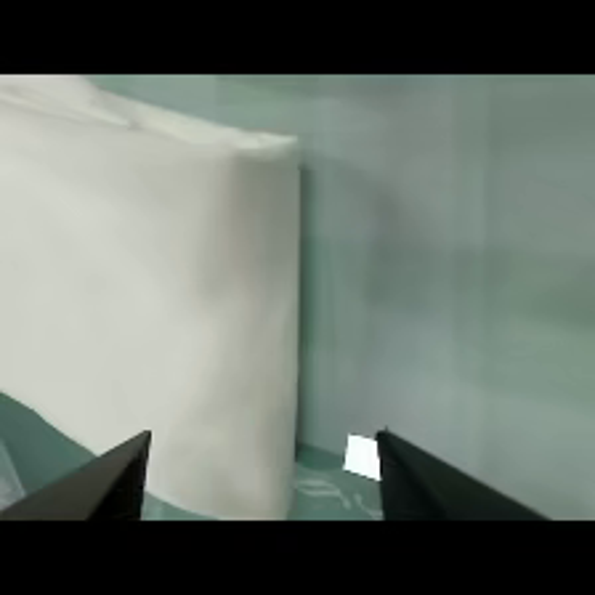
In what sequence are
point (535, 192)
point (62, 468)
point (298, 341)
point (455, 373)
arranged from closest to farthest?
1. point (535, 192)
2. point (455, 373)
3. point (298, 341)
4. point (62, 468)

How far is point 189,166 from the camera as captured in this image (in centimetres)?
19.9

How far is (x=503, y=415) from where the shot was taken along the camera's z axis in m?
0.167

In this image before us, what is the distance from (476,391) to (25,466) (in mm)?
340

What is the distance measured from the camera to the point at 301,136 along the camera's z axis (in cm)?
17.7

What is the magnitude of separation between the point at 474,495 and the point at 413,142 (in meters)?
0.089

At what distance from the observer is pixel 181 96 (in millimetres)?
200

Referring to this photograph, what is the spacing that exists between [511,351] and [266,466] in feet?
0.350

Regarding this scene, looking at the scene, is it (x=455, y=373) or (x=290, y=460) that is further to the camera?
(x=290, y=460)

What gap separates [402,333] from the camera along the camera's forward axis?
0.589ft

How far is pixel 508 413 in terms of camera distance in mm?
166

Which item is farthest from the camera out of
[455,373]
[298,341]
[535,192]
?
[298,341]

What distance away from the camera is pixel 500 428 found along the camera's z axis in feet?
0.555

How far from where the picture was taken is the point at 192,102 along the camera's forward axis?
0.198m

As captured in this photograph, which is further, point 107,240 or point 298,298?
point 107,240

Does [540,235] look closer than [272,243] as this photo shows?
Yes

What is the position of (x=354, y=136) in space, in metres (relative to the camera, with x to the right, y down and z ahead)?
(0.026, -0.053, 0.166)

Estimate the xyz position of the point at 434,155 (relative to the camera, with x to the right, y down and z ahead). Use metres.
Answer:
(0.044, -0.045, 0.154)

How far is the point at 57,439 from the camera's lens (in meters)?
0.367

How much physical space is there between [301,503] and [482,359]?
0.102 m

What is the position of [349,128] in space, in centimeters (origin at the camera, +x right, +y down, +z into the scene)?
(2.5, -5.5, 16.6)

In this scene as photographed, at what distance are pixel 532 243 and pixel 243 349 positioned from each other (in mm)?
102

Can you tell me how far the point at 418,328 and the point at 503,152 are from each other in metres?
0.053
